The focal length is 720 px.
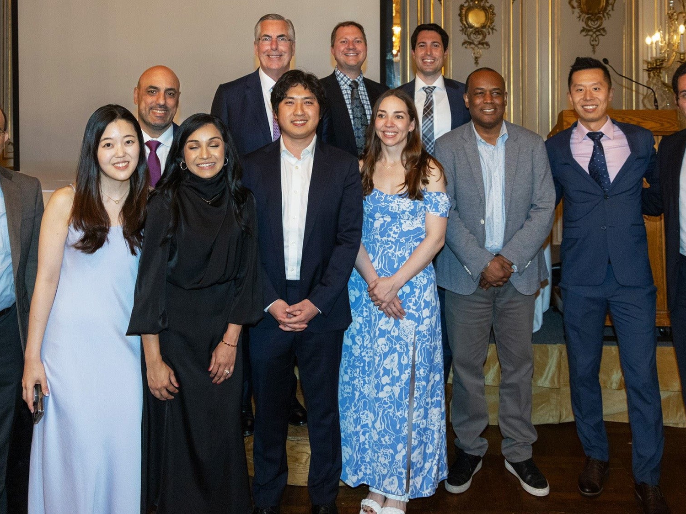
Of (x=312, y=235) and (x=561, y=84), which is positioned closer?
(x=312, y=235)

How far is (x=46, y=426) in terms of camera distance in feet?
7.50

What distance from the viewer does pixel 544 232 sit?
9.81 ft

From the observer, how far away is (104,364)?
2293 millimetres

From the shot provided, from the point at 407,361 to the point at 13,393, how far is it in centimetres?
141

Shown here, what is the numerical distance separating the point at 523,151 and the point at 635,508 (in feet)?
4.96

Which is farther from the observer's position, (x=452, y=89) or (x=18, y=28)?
(x=18, y=28)

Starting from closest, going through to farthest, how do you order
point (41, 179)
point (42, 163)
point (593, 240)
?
point (593, 240), point (41, 179), point (42, 163)

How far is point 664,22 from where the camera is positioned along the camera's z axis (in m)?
6.87

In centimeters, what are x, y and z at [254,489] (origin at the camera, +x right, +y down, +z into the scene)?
(-33, 87, 270)

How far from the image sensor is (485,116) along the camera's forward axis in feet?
9.70

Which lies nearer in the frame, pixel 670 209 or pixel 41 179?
pixel 670 209

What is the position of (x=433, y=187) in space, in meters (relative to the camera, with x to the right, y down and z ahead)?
(0.35, -0.27, 2.77)

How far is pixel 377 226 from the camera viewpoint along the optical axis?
276 centimetres

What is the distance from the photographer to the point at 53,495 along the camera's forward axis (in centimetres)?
228

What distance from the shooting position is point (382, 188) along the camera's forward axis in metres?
2.78

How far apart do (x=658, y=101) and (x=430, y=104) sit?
14.5ft

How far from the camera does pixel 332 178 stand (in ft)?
8.59

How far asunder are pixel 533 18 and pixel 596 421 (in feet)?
16.7

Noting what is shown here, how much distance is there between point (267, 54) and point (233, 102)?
0.90 feet

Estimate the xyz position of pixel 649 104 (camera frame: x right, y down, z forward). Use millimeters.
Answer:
(3002, -1498, 7146)

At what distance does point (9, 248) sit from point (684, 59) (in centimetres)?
627

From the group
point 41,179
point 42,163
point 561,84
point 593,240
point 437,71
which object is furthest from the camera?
point 561,84
